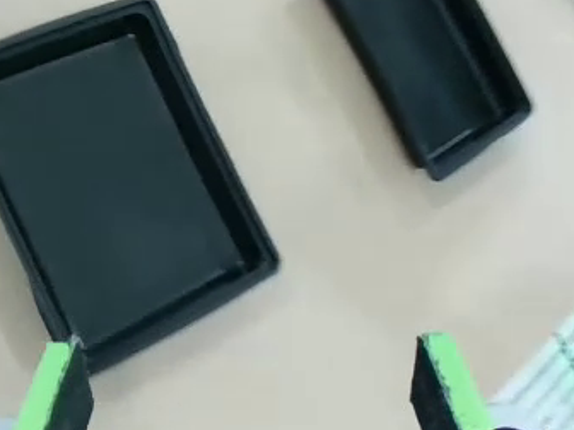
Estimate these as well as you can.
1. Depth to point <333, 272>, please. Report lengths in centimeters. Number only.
41.9
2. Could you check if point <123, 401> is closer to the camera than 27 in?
yes
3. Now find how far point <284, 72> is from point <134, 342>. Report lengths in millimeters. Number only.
213
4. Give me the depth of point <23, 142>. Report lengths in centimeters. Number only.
33.4
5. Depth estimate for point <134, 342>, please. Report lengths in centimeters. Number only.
32.4
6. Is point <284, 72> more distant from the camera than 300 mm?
yes
